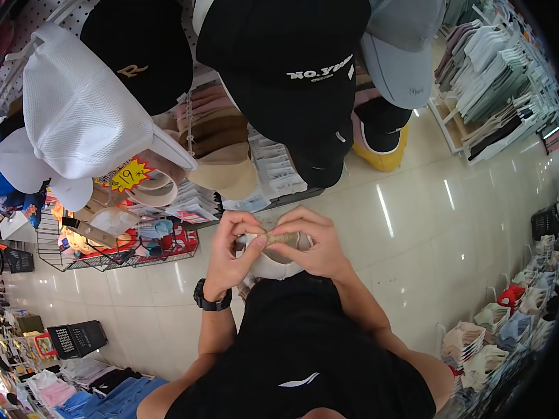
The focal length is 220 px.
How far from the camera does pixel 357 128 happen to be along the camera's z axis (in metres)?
0.545

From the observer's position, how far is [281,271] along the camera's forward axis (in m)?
0.362

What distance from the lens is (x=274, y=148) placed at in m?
0.780

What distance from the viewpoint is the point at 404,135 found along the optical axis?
1.155m

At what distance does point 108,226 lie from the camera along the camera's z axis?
517 millimetres

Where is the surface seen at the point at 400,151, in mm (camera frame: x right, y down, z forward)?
(864, -388, 1296)

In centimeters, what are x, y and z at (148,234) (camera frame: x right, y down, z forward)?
(-56.6, 11.6, 80.7)

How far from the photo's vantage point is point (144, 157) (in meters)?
0.423

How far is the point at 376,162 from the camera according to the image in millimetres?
1346

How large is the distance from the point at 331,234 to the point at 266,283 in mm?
347

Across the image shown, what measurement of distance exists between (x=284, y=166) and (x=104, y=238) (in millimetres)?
672

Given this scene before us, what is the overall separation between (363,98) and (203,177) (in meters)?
0.436

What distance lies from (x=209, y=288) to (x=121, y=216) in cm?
44.2

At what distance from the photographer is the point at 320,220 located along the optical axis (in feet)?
1.087

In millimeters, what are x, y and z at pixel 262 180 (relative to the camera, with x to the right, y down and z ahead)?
(-73, -122, 906)

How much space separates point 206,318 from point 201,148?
0.343 meters

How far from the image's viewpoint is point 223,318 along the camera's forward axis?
0.370m

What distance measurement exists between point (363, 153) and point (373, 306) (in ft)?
3.657
